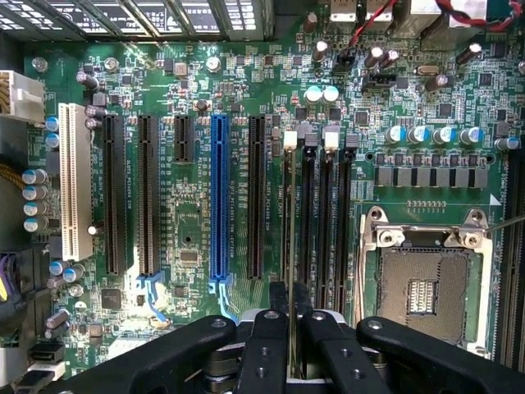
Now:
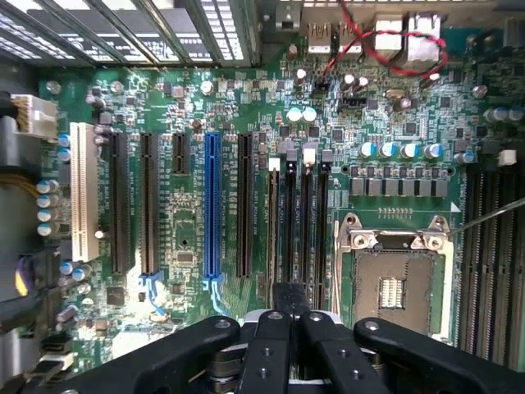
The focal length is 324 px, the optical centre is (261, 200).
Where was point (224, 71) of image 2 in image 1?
[233, 45]
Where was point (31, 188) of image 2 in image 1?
[15, 178]
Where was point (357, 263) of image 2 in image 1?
[383, 262]
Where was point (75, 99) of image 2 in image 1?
[64, 78]
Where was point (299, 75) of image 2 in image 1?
[320, 48]
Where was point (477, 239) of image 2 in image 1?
[520, 236]
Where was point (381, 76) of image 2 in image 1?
[412, 50]
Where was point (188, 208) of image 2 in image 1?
[192, 201]
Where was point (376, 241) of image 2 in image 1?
[404, 238]
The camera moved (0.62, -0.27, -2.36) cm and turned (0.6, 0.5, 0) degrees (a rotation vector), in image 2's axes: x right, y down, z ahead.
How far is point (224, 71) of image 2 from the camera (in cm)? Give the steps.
Same point in image 1: (233, 45)
Lens distortion: small
Without the rotation = (233, 45) rotated by (-0.6, -0.5, 0) degrees = (230, 49)
Disparity in y = 49 − 71 = -22 px
Pixels from centre = 49 − 200 = -151 px
Depth = (focal length × move down − pixels from centre × move ahead) ÷ disparity = (324 × (-0.27) − (-151) × (-2.36)) ÷ (-22) = (-87.48 − 356.36) ÷ (-22) = -443.84 ÷ (-22) = 20.2 cm
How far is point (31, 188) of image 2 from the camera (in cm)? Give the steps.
Same point in image 1: (15, 178)
Lens distortion: small
Without the rotation = (15, 178) rotated by (-0.6, -0.5, 0) degrees = (11, 181)
Disparity in x = 11 − 31 = -20 px
Pixels from centre = 11 − 261 = -250 px
Depth = (focal length × move right − pixels from centre × move ahead) ÷ disparity = (324 × 0.62 − (-250) × (-2.36)) ÷ (-20) = (200.88 − 590) ÷ (-20) = -389.12 ÷ (-20) = 19.5 cm
